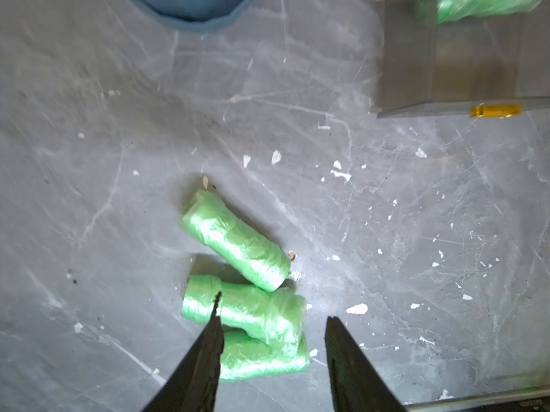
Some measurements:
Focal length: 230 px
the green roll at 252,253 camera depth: 0.202 meters.
